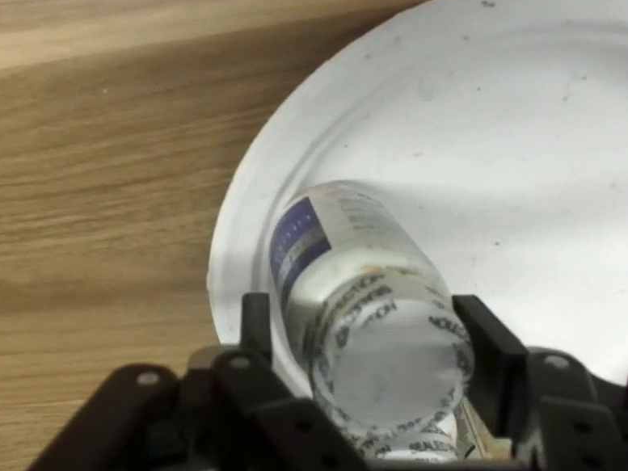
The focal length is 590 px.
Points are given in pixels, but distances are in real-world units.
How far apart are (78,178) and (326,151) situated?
9.3 centimetres

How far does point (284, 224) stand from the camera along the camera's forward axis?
0.20m

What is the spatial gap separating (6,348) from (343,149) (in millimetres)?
174

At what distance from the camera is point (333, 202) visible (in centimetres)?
19.8

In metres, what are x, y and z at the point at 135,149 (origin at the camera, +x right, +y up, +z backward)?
(-0.065, 0.032, -0.211)

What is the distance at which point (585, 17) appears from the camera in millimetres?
183

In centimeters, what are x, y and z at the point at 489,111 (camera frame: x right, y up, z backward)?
(5.9, 4.2, -21.0)

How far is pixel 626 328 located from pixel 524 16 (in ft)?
0.48

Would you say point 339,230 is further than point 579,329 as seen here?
No

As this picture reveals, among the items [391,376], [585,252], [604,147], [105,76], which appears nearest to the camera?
[391,376]

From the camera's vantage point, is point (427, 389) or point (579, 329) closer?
point (427, 389)

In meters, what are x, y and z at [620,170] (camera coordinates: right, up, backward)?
(0.108, 0.023, -0.224)

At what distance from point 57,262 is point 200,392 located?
0.14 meters

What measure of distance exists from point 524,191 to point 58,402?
22.5cm

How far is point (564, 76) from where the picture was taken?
0.672 ft

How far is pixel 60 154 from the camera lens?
0.692 ft

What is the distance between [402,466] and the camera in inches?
3.86

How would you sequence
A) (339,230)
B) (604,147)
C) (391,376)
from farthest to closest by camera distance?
(604,147) > (339,230) > (391,376)

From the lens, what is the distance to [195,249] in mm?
233

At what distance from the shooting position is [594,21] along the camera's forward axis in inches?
7.25

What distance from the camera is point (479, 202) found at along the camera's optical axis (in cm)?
22.8

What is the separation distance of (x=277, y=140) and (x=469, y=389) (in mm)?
93

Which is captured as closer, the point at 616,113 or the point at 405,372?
the point at 405,372
